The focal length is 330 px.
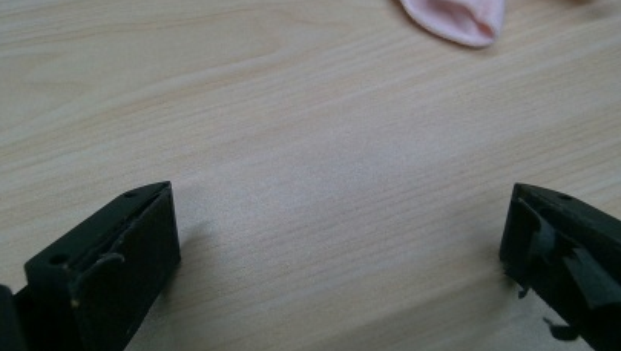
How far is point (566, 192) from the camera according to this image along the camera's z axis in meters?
0.104

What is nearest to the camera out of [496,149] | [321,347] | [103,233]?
[103,233]

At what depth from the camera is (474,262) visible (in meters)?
0.095

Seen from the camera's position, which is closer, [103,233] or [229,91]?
[103,233]

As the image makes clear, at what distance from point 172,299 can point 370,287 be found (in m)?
0.055

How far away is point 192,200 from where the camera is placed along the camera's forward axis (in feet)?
0.344

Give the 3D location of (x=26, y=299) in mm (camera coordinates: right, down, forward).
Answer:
(-48, 21, 56)

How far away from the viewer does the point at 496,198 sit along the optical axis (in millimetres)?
104

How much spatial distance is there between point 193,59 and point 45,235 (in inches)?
3.13

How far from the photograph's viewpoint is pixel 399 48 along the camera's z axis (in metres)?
0.133

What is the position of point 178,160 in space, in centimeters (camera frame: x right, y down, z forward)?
(-4.4, -0.5, 11.1)

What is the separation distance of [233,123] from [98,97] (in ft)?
0.175

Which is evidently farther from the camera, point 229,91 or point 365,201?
point 229,91

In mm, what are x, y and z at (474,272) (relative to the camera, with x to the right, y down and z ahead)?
(46, 27, 94)

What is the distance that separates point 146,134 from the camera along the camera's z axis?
4.57 inches

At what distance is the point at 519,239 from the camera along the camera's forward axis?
79 mm

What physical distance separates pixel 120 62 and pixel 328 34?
8.4 centimetres

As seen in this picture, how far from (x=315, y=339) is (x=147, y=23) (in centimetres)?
13.9

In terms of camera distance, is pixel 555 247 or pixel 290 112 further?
pixel 290 112

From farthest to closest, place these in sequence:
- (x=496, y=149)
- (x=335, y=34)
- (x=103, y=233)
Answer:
1. (x=335, y=34)
2. (x=496, y=149)
3. (x=103, y=233)

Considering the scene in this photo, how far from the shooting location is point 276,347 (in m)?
0.086

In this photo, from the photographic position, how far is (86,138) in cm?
11.6

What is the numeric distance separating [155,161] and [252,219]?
0.040 metres
